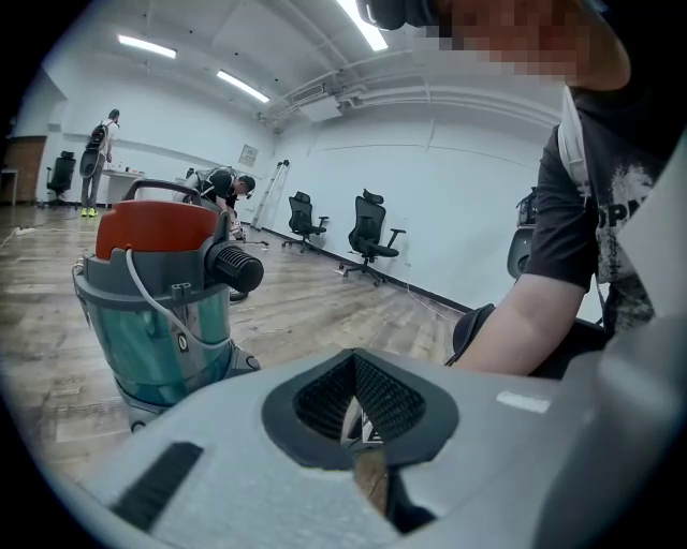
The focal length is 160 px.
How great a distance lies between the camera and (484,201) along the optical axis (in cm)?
161.9

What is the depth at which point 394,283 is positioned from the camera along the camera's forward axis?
230.6cm

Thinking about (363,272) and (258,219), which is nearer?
(363,272)

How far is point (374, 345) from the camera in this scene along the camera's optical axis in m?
0.74

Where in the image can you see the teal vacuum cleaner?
[161,300]

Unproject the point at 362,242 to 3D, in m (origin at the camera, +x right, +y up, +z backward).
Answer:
(0.162, 0.350, -1.902)

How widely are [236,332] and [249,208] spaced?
5.12 m

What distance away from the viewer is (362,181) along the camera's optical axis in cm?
255.7

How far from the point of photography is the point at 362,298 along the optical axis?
1.36 meters

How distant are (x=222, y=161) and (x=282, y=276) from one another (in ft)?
14.73

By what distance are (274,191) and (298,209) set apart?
1617 millimetres

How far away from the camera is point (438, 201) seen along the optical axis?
194.4cm

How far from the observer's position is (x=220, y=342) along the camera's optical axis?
264mm

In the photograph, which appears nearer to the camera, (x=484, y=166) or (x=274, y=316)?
(x=274, y=316)

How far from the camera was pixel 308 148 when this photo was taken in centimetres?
325.9

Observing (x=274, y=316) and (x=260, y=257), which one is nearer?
(x=274, y=316)

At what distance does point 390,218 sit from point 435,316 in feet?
5.14

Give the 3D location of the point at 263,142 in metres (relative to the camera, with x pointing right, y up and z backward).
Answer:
(-2.526, 3.875, -3.707)
